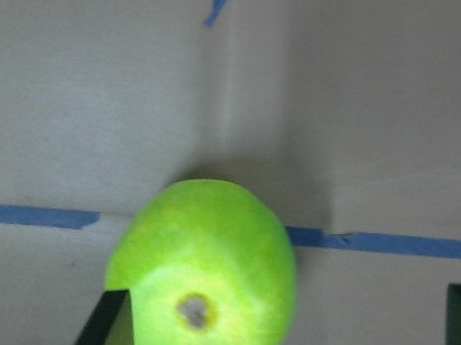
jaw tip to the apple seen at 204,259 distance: 4.0 cm
